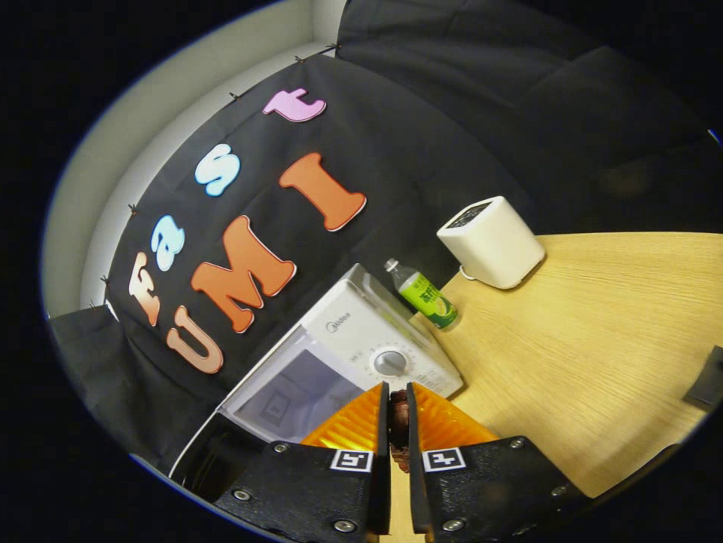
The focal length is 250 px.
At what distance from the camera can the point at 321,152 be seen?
2.298 ft

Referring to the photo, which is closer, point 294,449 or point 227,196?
point 294,449

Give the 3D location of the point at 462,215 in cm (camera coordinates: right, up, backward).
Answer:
(21.8, 14.2, -48.0)

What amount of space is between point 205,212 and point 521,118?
1.118 metres

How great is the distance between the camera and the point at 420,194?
693 millimetres

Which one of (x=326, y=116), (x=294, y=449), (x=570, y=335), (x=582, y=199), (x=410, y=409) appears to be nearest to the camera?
(x=294, y=449)

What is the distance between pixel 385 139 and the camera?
2.253 ft

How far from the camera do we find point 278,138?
2.311 ft

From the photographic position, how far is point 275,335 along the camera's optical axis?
751 millimetres

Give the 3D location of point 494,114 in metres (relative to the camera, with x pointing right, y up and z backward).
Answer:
(0.403, 0.592, -0.534)

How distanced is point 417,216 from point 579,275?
1.707 ft

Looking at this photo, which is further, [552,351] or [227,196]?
[227,196]

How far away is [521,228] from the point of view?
0.336 m

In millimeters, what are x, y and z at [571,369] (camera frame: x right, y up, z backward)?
(204, -112, -150)

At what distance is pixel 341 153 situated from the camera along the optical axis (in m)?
0.697

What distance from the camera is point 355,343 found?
26.3 centimetres

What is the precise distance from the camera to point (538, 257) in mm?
336

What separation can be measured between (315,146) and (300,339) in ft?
2.310

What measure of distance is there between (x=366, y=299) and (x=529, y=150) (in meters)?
0.761

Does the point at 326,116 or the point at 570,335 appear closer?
the point at 570,335

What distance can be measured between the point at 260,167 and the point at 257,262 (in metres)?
0.368

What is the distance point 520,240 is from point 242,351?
0.914 metres

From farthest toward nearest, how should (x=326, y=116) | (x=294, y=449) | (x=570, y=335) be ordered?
(x=326, y=116), (x=570, y=335), (x=294, y=449)
